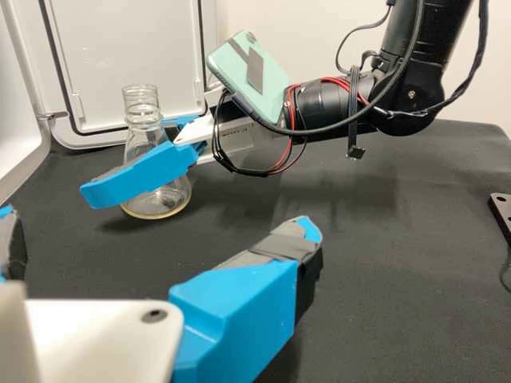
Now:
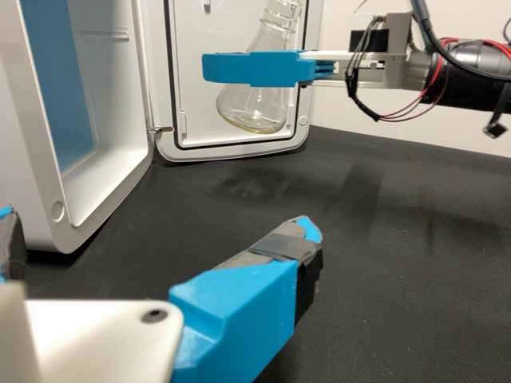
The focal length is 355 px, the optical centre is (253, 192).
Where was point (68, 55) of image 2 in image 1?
out of view
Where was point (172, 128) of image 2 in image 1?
[66, 113]
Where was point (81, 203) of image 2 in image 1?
out of view
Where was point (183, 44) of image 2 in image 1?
[62, 20]
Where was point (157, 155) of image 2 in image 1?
[55, 144]
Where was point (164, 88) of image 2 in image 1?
[48, 70]
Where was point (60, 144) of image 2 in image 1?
out of view
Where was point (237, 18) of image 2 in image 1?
out of view
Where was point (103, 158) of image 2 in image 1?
out of view
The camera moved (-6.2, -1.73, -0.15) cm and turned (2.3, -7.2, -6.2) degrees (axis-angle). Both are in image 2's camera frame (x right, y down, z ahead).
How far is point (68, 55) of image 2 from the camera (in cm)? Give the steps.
Match in image 1: out of view, so can't triangulate
Estimated depth ≈ 45.6 cm
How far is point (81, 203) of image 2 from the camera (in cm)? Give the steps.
Match in image 1: out of view, so can't triangulate
Estimated depth ≈ 40.3 cm
